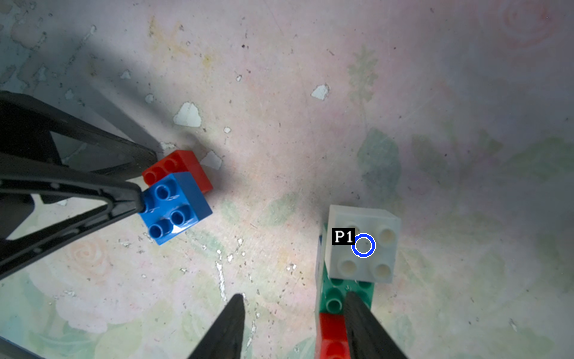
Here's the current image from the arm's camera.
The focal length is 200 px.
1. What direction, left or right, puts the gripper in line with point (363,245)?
Right.
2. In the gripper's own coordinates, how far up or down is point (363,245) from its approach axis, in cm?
2 cm up.
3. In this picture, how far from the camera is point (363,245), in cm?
10 cm.
